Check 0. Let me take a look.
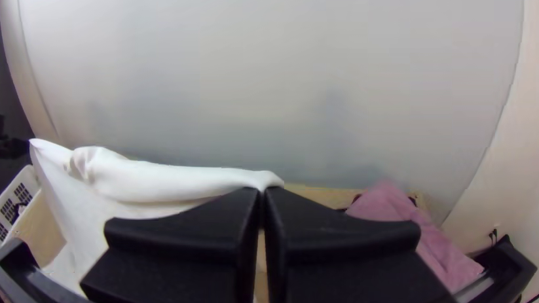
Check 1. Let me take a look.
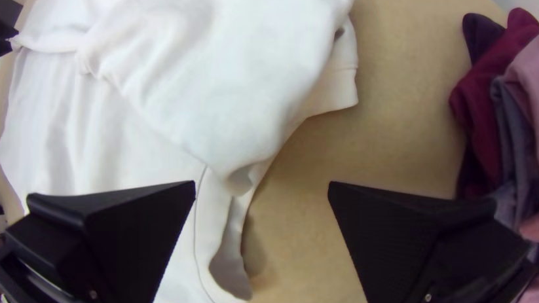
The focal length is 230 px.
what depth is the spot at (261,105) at ~107 millimetres
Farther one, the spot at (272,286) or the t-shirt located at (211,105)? the spot at (272,286)
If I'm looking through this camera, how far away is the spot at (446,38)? ~128 millimetres
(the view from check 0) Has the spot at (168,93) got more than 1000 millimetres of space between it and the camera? no
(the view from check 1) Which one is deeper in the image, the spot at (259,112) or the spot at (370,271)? the spot at (259,112)
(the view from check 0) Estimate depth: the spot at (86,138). ~722 millimetres
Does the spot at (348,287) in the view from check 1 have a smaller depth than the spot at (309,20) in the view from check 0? yes
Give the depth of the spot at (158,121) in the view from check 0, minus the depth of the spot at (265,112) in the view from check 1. 479 millimetres
